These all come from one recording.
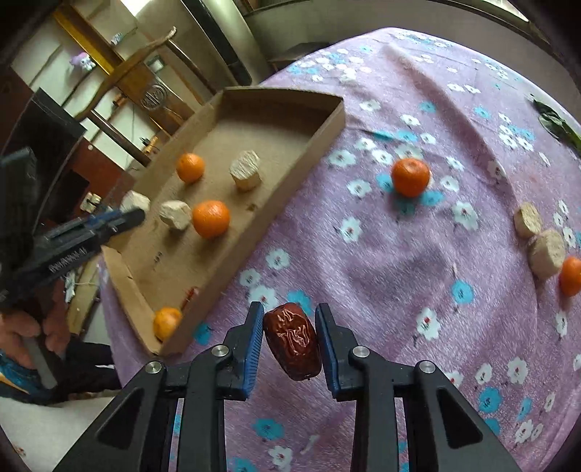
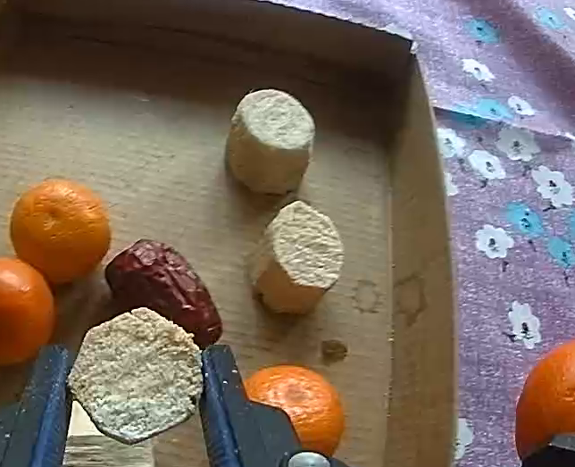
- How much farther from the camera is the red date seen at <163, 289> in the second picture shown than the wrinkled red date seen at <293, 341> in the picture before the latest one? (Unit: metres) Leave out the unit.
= 0.067
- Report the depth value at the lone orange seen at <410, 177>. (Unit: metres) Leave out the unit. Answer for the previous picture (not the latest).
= 0.146
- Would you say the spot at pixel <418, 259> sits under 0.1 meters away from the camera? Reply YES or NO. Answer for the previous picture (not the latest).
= NO
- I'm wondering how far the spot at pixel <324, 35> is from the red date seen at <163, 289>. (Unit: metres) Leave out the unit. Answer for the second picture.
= 0.147
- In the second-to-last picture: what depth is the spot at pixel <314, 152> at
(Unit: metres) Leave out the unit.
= 0.190
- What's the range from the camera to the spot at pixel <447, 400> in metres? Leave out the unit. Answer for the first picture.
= 0.048
